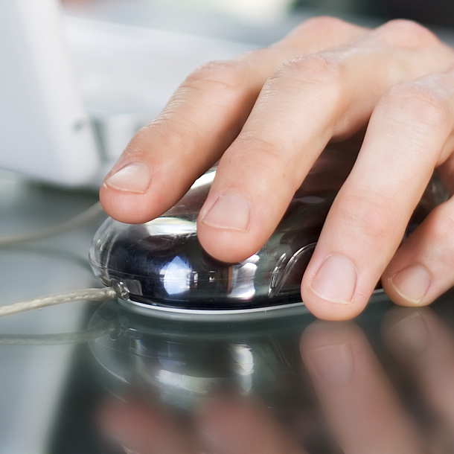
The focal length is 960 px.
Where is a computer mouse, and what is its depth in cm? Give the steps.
Position in the image: (217, 283)
Opposite edges: (104, 283), (440, 191)
Apparent size = sqrt((440 - 104)**2 + (283 - 191)**2) = 348 px
True size ~ 9.0 cm
Distance = focal length * true size / apparent size = 960 * 9.0 / 348 = 24.8 cm
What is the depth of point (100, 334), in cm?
23.6
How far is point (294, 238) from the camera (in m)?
0.249
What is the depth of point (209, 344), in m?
0.231
